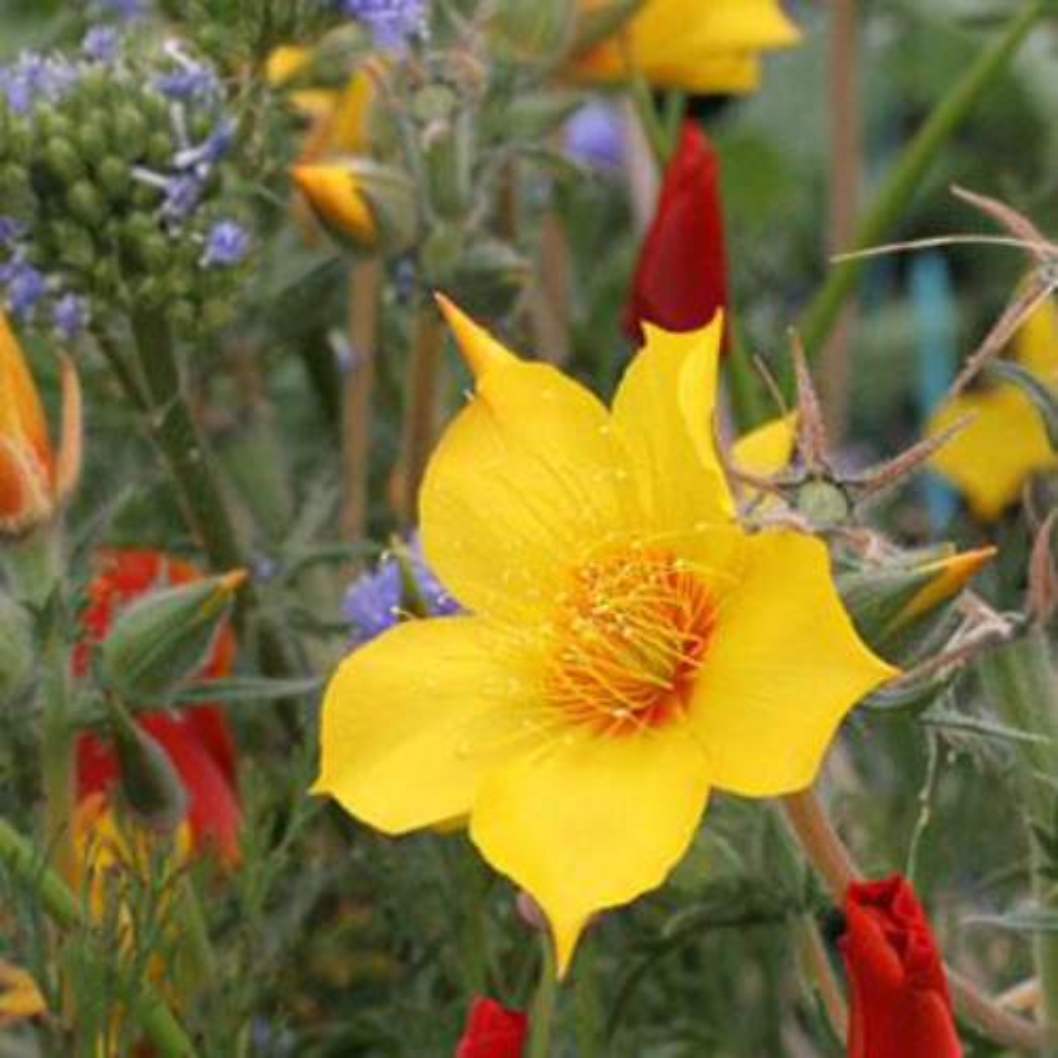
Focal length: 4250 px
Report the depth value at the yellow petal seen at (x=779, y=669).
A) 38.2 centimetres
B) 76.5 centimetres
A) 38.2 centimetres
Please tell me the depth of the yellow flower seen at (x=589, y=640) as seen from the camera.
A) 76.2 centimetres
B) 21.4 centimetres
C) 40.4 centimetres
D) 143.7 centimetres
C) 40.4 centimetres
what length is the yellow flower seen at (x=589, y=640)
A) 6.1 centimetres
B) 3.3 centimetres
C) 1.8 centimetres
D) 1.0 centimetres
A) 6.1 centimetres
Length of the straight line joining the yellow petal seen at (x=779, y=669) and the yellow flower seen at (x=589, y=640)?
2.8 centimetres
